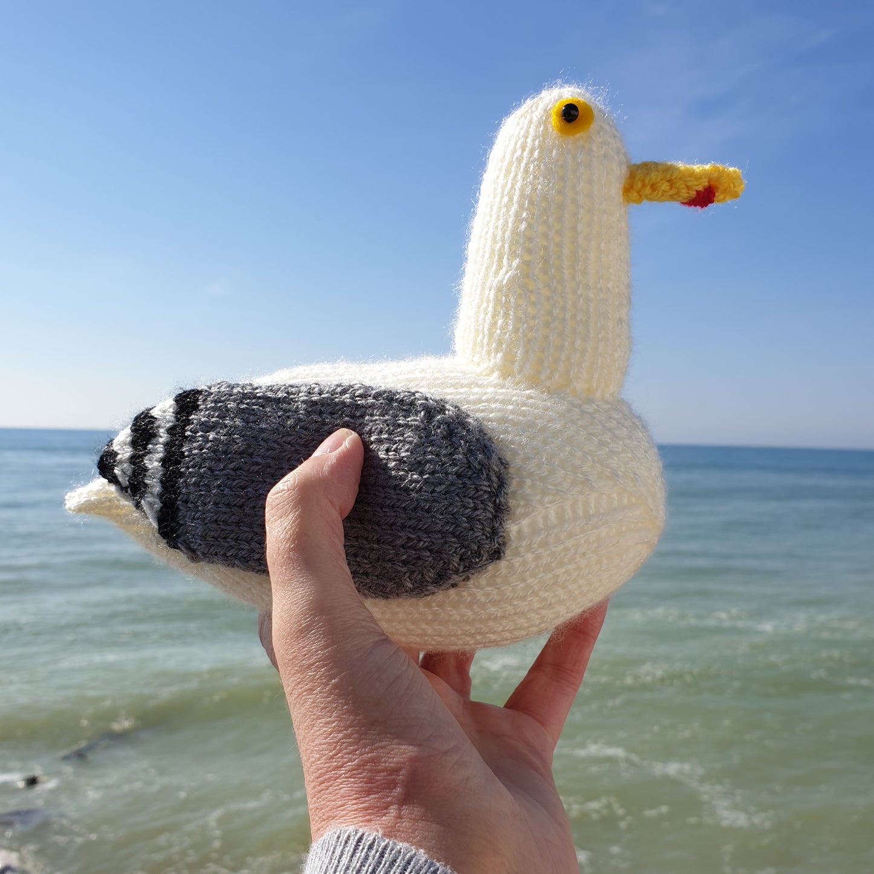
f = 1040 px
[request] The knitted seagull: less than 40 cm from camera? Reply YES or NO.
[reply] YES.
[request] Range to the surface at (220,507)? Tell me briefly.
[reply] Looking through the camera, the surface at (220,507) is about 29.1 cm away.
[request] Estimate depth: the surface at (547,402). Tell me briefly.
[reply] Looking through the camera, the surface at (547,402) is about 29.8 cm away.
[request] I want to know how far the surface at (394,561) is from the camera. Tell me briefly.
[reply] The surface at (394,561) lies at roughly 28.4 cm from the camera.
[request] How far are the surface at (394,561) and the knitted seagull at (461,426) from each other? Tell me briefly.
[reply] Going straight from the surface at (394,561) to the knitted seagull at (461,426) covers 4.1 cm.
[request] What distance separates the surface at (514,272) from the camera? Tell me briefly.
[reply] Measured from the camera, the surface at (514,272) is 30.4 cm away.
